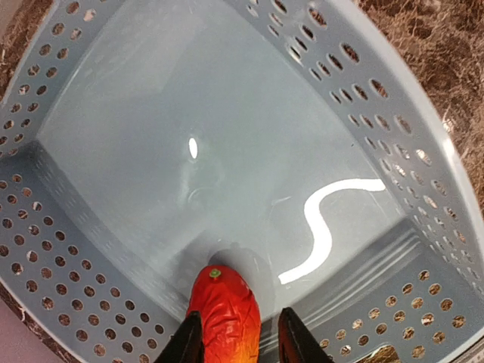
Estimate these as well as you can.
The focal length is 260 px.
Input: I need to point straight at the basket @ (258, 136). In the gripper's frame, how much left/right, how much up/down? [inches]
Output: Move 0.4 inches right and 2.0 inches up.
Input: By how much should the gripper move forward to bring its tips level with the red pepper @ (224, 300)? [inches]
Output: About 1.5 inches, forward only.
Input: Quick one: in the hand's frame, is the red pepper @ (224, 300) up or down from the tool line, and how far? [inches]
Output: Move 1.3 inches down.
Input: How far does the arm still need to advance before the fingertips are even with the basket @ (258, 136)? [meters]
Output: 0.082 meters from the fingertips.
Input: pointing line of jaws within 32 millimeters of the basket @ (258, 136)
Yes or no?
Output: no
